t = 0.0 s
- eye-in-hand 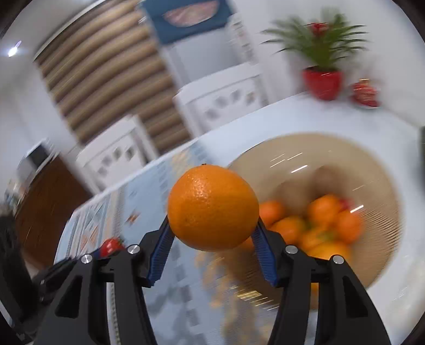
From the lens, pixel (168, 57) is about 82.7 cm away.
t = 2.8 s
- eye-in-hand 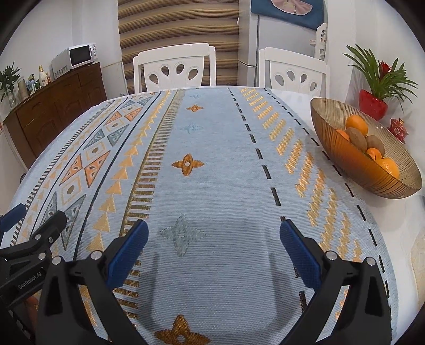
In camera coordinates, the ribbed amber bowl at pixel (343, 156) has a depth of 15.7 cm.
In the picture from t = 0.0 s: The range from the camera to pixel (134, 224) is 35.6 cm.
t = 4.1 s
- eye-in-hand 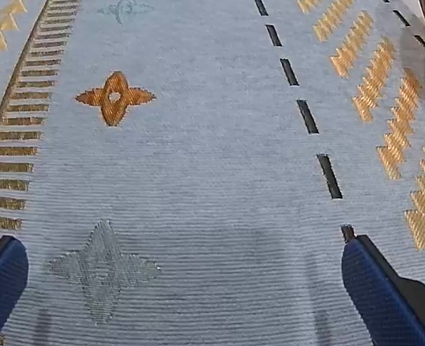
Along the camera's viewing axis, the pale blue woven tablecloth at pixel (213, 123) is 20.0 cm out.
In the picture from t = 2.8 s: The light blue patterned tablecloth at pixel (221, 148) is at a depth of 24.2 cm.
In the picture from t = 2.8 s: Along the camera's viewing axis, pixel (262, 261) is 12.7 cm out.
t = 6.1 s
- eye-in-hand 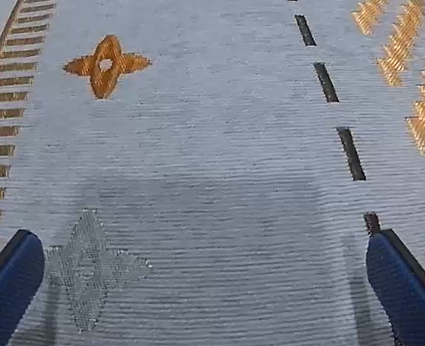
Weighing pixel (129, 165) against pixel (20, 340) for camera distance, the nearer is pixel (20, 340).
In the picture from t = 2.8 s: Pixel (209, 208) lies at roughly 17.0 cm from the camera.
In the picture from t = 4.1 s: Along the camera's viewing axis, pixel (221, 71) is 22.7 cm out.
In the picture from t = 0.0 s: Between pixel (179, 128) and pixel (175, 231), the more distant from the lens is pixel (179, 128).
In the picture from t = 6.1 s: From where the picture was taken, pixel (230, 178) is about 15.3 cm away.
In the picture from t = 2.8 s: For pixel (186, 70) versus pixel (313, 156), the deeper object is pixel (186, 70).
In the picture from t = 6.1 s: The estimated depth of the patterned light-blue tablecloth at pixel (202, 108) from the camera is 17.1 cm.
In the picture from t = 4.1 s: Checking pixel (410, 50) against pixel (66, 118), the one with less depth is pixel (66, 118).
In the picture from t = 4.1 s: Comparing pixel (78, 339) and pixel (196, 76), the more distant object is pixel (196, 76).
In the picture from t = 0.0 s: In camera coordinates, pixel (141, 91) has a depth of 142.1 cm.
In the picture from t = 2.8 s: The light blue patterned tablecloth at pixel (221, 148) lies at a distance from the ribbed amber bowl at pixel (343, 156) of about 17.4 cm.
